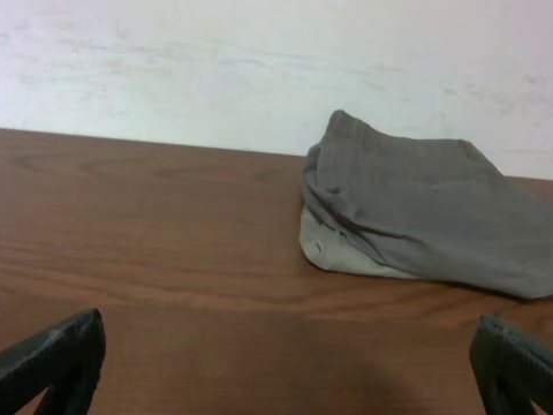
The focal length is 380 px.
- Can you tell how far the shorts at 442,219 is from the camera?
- Approx. 16 in.
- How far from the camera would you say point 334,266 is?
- Approx. 14 in.
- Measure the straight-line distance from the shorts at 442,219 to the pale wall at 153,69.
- Approx. 18 in.
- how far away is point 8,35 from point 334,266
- Approx. 22 in.
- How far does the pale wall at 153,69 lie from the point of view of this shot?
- Approx. 22 in.
